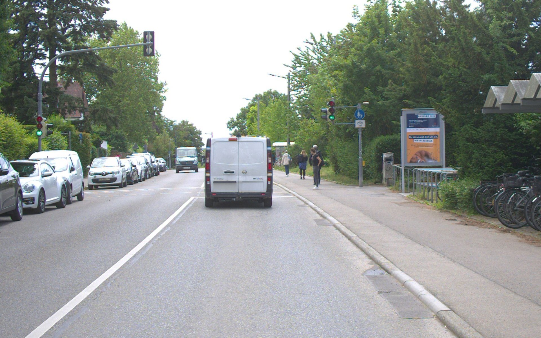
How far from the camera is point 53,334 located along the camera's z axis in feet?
26.1

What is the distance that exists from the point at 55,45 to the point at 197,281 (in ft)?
217

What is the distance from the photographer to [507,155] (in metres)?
21.7

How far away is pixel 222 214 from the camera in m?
23.2

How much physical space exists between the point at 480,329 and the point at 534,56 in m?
15.5

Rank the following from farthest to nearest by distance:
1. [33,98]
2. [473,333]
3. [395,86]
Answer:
1. [33,98]
2. [395,86]
3. [473,333]

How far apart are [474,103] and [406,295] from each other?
1353 cm

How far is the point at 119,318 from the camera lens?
8779 mm

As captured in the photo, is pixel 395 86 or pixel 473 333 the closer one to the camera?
pixel 473 333

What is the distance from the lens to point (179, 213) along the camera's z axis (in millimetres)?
23089

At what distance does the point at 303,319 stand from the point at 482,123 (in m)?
15.3

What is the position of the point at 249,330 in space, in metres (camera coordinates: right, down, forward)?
(-0.16, 1.40, 8.27)

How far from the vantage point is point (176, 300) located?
9928mm

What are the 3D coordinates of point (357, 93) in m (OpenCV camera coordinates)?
(4.01, -3.24, 43.38)

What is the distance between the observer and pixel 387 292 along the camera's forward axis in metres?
10.6

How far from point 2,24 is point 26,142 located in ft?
36.7

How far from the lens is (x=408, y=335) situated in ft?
26.3

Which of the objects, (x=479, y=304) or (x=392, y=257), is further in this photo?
(x=392, y=257)

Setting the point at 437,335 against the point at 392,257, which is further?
the point at 392,257

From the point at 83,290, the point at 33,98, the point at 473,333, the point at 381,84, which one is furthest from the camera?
the point at 33,98

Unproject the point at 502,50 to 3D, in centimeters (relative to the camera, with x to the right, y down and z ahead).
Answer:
(523, -255, 2156)

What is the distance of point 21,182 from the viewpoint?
22455 millimetres

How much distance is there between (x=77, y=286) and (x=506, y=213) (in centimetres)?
954
